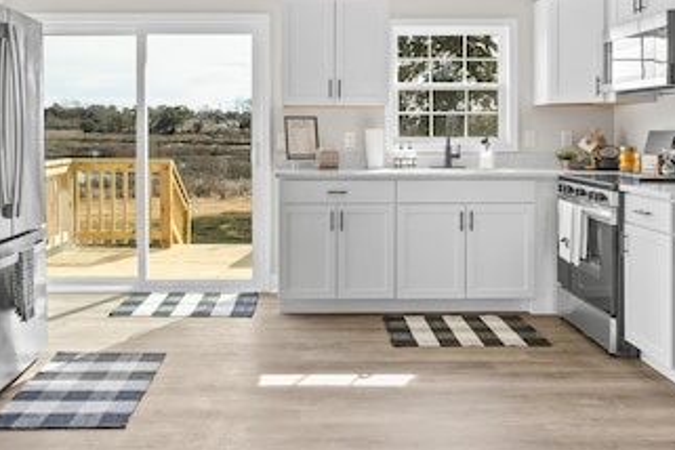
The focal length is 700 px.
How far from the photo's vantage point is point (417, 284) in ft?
16.0

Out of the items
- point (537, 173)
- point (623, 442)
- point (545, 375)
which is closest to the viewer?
point (623, 442)

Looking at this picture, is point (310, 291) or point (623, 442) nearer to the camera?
point (623, 442)

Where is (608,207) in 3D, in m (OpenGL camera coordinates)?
(1.53, 0.11, -4.03)

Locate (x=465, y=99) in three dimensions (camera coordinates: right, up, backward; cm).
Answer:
(100, 99, -543)

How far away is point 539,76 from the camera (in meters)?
5.19

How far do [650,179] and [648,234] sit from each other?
57 cm

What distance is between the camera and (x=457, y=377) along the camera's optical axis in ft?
12.1

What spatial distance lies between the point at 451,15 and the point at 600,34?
1090 mm

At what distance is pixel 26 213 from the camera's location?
3476 millimetres

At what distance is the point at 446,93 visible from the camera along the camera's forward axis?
5419 millimetres

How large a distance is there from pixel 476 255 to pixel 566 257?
58 centimetres

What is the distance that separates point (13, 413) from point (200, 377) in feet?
2.89

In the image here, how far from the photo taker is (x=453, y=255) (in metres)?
4.84

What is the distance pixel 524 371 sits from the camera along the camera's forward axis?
380 centimetres

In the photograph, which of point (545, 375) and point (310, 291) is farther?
point (310, 291)

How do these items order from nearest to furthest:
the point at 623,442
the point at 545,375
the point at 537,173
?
the point at 623,442
the point at 545,375
the point at 537,173

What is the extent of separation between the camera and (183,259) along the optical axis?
5526 millimetres

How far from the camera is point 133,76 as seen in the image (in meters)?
5.27

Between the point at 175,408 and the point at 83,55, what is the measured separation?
3.18 meters

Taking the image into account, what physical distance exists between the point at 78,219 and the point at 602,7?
4231mm

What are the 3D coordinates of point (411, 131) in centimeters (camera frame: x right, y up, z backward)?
(57, 74, -544)
